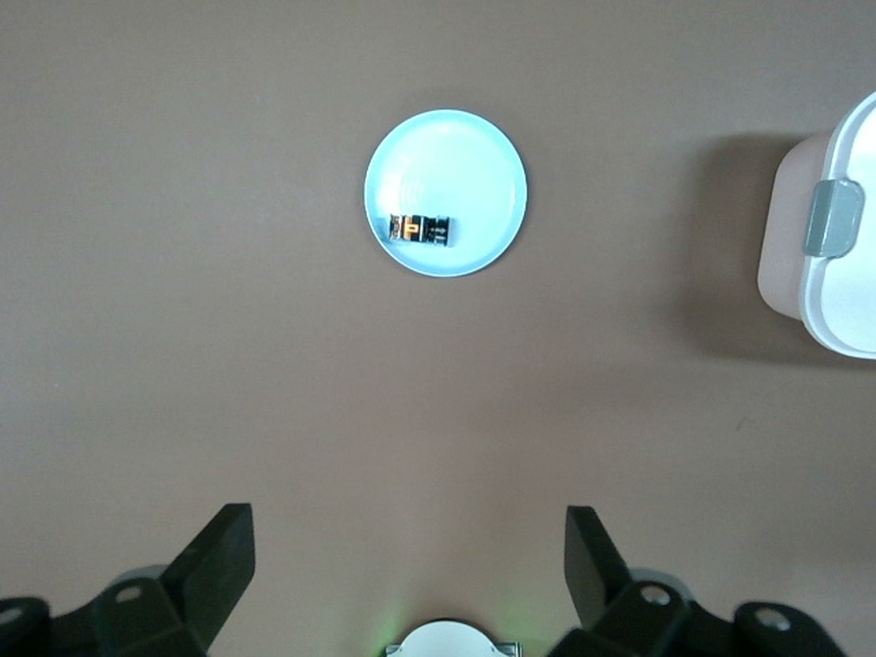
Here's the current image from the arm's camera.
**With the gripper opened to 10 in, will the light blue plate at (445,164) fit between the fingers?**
yes

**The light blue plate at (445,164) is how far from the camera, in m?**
0.609 m

